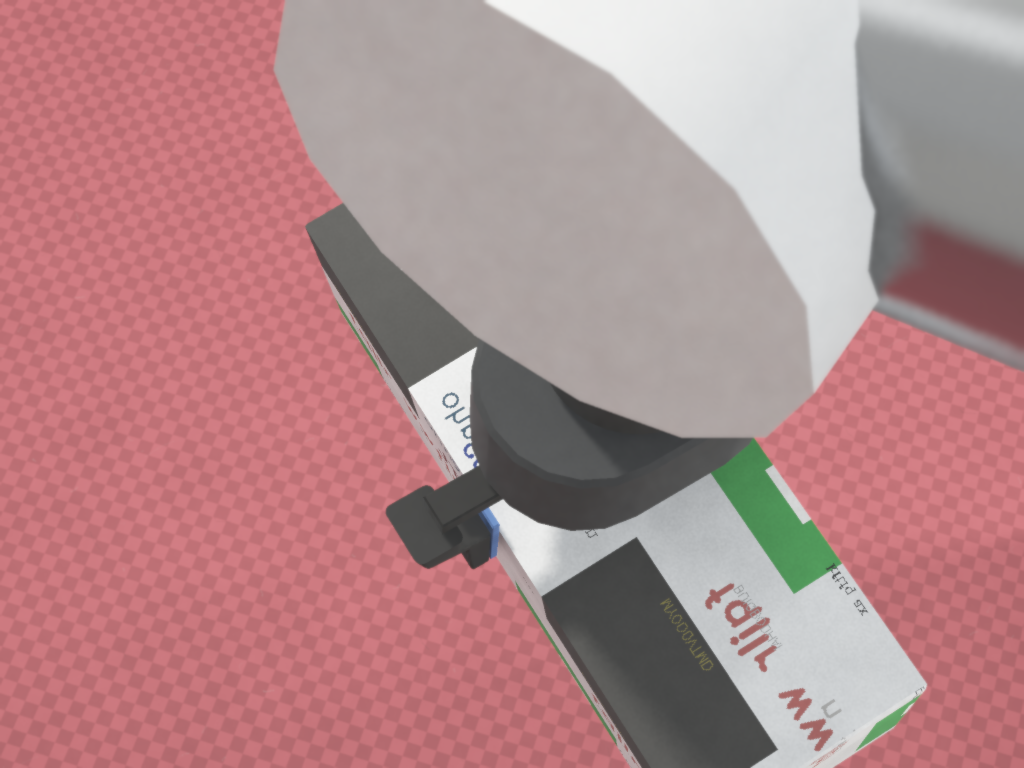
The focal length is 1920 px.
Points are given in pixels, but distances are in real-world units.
Next, the distance between pixel x=672, y=230 and pixel x=821, y=364.

3.1 centimetres

Next, the distance between pixel x=296, y=154 and pixel x=690, y=272.

145.2 centimetres

Next, the distance between pixel x=880, y=111 and pixel x=361, y=360.

135.6 centimetres

Looking from the camera, how much further away is pixel x=361, y=360 than pixel x=821, y=364?

132.9 centimetres

Distance from camera to pixel x=672, y=230: does it exceed 60 centimetres?

No

Would pixel x=690, y=272 be more than 62 centimetres from the camera in this shot?

No

From the camera's viewpoint, is pixel x=296, y=154 closer in than pixel x=317, y=708?

No

